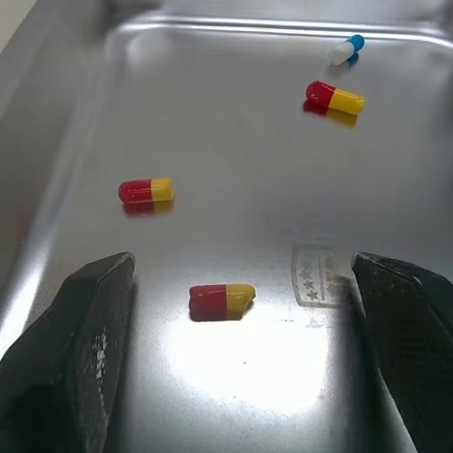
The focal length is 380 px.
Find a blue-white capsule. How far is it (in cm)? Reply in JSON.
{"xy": [351, 46], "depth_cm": 16.3}
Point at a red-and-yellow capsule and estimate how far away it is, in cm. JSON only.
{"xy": [157, 189], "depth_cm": 12.0}
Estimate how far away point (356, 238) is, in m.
0.117
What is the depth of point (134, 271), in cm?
10.9
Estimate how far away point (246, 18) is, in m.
0.184
